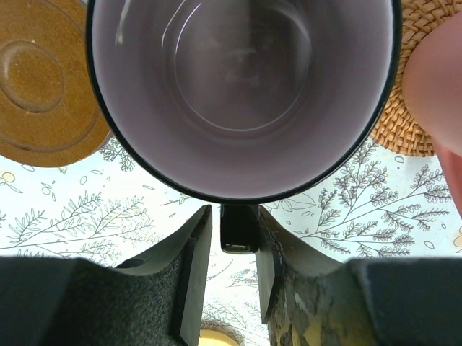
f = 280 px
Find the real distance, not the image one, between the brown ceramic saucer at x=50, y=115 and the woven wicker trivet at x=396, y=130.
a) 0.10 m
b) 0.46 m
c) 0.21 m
c
